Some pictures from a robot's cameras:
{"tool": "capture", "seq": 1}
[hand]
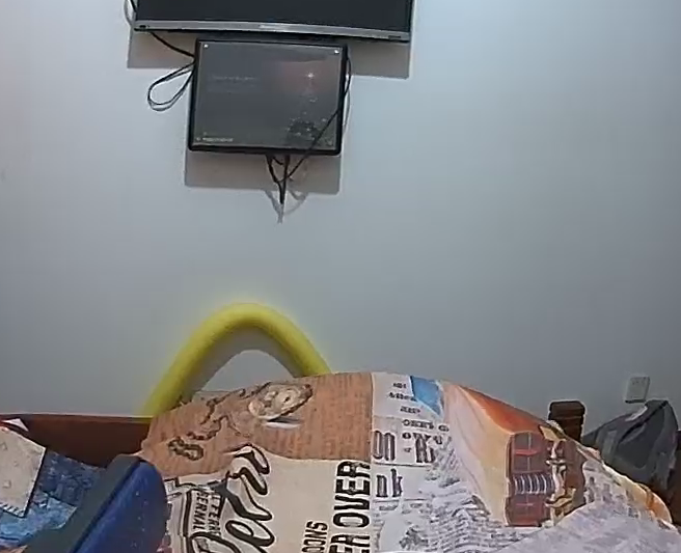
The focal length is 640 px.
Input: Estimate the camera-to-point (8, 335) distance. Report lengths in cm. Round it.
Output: 167 centimetres or so.
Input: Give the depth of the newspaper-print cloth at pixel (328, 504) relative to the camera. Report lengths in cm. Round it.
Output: It's roughly 72 centimetres from the lens.
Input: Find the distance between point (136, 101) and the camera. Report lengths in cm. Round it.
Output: The depth is 161 centimetres.
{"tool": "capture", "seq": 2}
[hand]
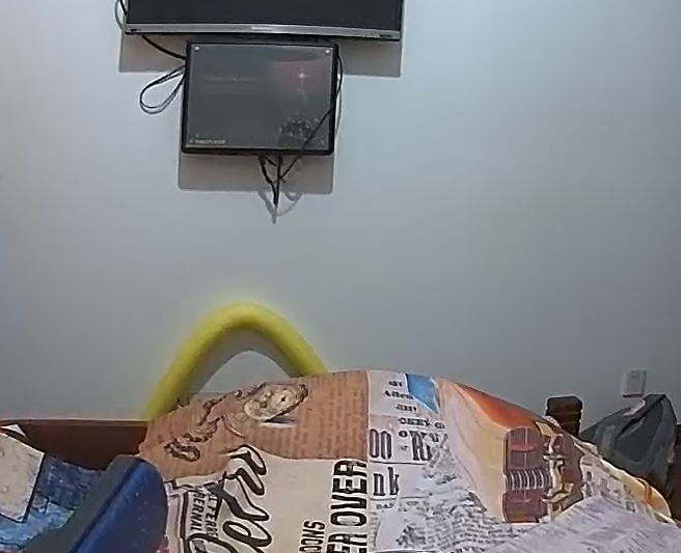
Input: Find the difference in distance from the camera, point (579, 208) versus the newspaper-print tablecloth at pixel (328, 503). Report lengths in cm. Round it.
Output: 110 centimetres more distance.
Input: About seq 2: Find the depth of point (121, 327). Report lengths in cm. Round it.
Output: The camera is 170 centimetres from point (121, 327).
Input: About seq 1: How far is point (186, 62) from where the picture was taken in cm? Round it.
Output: Estimated at 161 centimetres.
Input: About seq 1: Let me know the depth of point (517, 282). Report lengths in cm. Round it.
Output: I'd say 183 centimetres.
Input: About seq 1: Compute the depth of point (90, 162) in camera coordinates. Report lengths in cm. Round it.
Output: Its depth is about 162 centimetres.
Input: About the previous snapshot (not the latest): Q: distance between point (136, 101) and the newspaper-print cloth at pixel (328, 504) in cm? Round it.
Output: Approximately 127 centimetres.
